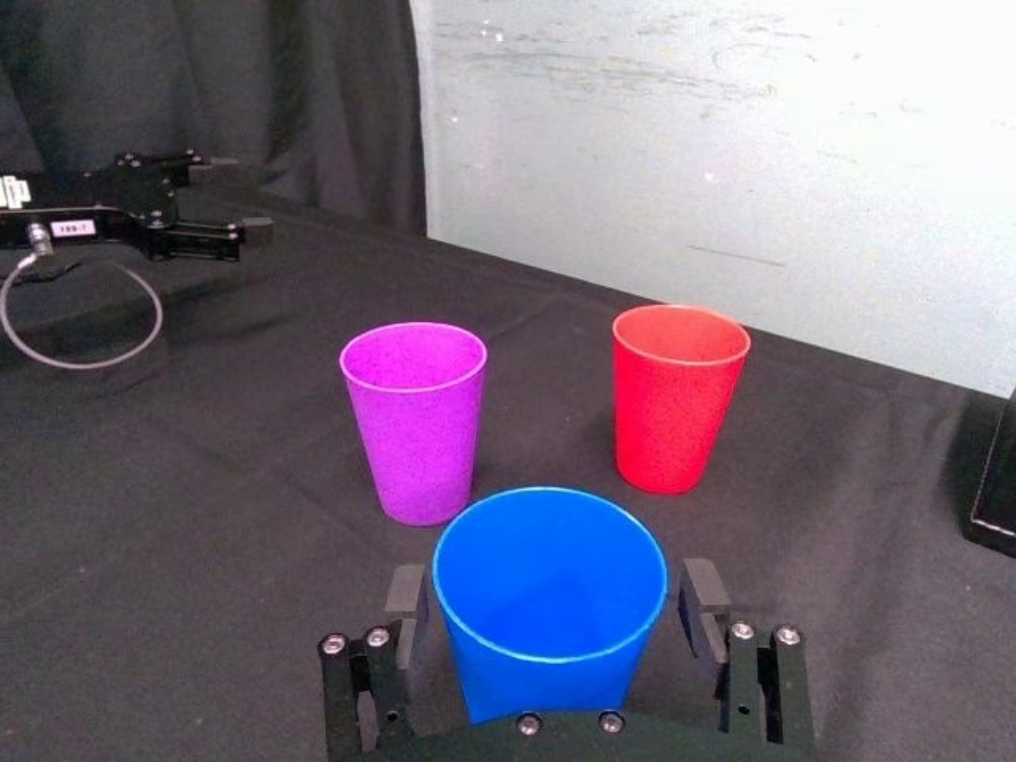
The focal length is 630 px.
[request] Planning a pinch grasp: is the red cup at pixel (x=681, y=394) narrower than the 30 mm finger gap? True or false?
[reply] false
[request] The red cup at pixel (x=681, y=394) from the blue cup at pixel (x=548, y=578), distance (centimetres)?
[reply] approx. 11.7 cm
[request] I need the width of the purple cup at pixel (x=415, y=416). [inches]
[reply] approx. 2.1 in
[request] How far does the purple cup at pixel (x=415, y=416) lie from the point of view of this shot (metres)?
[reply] approx. 0.254 m
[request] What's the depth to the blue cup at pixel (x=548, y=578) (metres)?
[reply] approx. 0.202 m
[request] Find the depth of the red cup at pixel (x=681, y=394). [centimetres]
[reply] approx. 28.0 cm
